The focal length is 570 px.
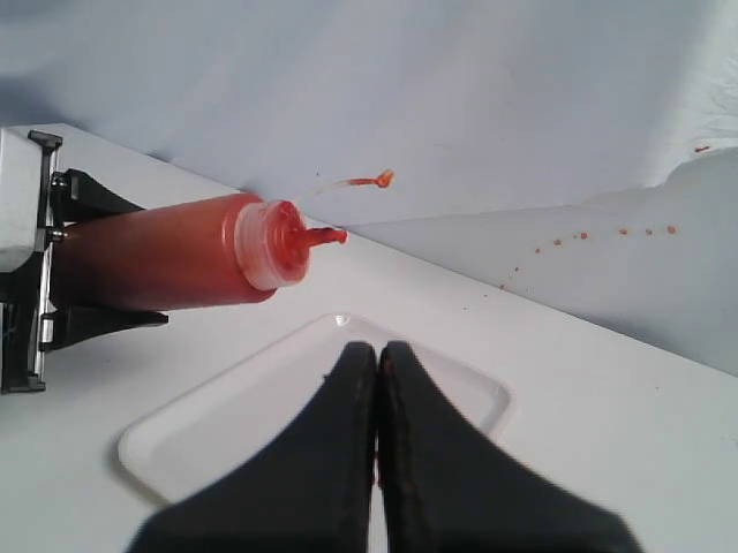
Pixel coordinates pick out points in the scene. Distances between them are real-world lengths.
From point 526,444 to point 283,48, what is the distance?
0.560 m

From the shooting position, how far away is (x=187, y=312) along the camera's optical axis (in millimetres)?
527

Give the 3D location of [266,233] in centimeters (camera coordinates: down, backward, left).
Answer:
(-0.8, -23.4, 4.2)

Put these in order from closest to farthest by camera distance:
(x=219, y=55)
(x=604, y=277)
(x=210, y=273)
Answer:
(x=210, y=273), (x=604, y=277), (x=219, y=55)

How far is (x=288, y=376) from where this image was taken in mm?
462

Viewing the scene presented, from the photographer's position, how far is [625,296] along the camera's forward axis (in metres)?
0.616

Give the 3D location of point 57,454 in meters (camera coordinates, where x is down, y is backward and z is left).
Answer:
(0.125, -0.354, 0.192)

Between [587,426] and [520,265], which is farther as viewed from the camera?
[520,265]

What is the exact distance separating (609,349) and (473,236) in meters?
0.195

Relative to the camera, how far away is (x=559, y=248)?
638 mm

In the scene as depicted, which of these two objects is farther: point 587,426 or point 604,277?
point 604,277

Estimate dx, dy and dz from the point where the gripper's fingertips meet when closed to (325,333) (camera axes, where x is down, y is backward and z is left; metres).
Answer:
(0.043, -0.410, 0.041)

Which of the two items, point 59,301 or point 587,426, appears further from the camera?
point 587,426

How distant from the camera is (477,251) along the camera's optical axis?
69.3 centimetres

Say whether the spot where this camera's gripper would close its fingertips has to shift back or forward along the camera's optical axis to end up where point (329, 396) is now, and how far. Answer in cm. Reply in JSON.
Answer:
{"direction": "back", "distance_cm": 2.9}

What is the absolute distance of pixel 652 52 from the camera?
527 mm

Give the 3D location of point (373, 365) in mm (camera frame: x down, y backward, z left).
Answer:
(21, -104, -1)

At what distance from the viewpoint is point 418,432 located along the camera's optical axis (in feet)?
0.261

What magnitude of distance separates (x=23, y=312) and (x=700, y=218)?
56.3 cm

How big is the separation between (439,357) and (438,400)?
1.461 feet

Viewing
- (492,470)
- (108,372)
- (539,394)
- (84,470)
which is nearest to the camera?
(492,470)

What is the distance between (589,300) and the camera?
0.638 m

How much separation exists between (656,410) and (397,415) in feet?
1.685

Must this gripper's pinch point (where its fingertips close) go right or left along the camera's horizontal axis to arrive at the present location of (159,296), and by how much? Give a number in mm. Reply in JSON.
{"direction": "left", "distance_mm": 99}

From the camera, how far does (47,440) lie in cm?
36.2

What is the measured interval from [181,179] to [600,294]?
1.999 feet

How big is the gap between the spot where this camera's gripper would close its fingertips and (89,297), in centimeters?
21.5
